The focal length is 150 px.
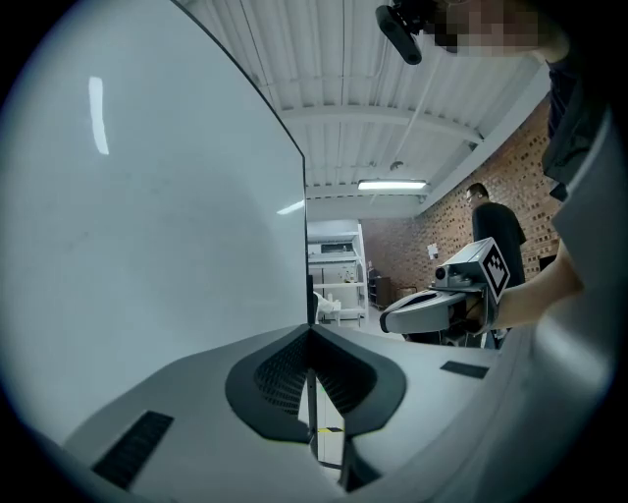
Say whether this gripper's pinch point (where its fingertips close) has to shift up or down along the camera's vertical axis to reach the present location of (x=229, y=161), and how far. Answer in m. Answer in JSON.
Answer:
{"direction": "up", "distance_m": 0.223}

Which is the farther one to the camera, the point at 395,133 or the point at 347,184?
the point at 347,184

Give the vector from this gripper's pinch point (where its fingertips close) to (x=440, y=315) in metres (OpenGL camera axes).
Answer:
(0.126, -0.017, -0.004)

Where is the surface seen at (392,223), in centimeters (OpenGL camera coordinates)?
(273.0, 76.6, -443.1)

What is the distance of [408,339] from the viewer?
0.16 meters

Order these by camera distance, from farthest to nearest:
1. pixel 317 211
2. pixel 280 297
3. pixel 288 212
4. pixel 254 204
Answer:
1. pixel 317 211
2. pixel 288 212
3. pixel 280 297
4. pixel 254 204

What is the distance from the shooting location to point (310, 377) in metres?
0.46

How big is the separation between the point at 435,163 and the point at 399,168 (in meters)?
0.69

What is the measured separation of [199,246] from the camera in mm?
190

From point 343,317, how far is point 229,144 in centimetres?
403.1

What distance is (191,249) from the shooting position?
0.18 metres

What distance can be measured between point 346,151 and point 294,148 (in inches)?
70.68

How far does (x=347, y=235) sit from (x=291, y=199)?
213.7cm

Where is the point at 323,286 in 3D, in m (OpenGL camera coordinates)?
(0.220, -0.625, -2.287)

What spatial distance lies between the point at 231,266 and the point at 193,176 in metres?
0.16

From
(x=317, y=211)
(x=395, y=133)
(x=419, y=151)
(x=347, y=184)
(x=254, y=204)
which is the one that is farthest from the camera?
(x=317, y=211)

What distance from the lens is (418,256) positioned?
316.7cm

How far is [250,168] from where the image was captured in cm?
31.0

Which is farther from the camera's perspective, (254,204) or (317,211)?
(317,211)

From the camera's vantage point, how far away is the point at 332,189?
2802 millimetres

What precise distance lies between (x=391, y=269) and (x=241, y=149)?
543.0 cm

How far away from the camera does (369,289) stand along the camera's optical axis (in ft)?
17.52

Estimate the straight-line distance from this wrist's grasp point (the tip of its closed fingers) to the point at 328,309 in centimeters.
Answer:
167.7

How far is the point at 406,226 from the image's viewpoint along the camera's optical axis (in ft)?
11.92

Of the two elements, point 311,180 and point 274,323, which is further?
point 311,180

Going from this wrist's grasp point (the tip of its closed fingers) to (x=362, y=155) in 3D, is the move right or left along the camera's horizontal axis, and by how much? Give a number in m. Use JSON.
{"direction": "right", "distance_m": 0.810}

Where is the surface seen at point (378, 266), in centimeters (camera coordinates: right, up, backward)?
(288.8, -83.2, -584.6)
